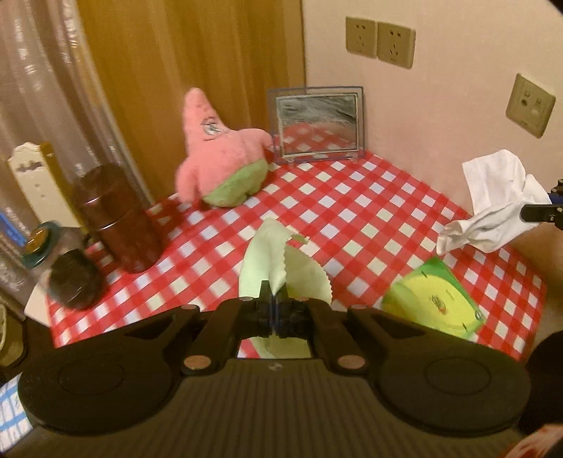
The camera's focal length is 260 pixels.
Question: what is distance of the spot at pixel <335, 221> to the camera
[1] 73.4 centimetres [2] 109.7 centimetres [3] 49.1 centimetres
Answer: 3

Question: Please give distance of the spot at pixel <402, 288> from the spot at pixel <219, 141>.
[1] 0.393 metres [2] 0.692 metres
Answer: 1

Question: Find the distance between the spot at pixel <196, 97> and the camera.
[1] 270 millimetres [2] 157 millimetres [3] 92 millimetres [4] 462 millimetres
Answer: 4

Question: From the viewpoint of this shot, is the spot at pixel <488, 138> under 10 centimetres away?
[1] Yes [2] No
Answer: 2

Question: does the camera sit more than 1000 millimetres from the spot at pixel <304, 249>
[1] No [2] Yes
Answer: 1

